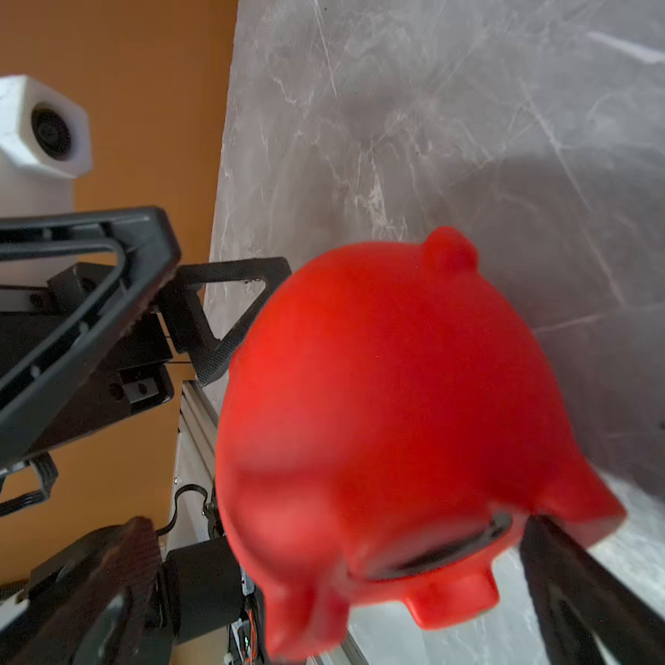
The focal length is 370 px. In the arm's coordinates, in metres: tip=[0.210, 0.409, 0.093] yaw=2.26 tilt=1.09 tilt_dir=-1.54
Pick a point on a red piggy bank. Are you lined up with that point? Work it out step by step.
Red piggy bank: pixel (395, 444)
Spot straight below the gripper: (518, 487)
Offset right in the image ≈ 0.022 m, after correcting for the viewing angle (in raw pixels, the point is left of the landing spot)
Offset up in the image ≈ 0.025 m
Image right, in the arm's axes = (cos(yaw), sin(yaw)) = (cos(2.26), sin(2.26)) = (-0.636, 0.772)
Image up, in the arm's axes = (-sin(yaw), cos(yaw)) = (-0.772, -0.636)
Move = offset right × image right + offset up × image up = 0.022 × (-0.636, 0.772) + 0.025 × (-0.772, -0.636) = (-0.033, 0.001) m
Goal = tip + move = (0.210, 0.409) + (-0.033, 0.001) = (0.177, 0.410) m
Distance to move = √((-0.033)² + 0.001²) = 0.033 m
Lined up (within 0.02 m)? 0.033 ≥ 0.02, so no
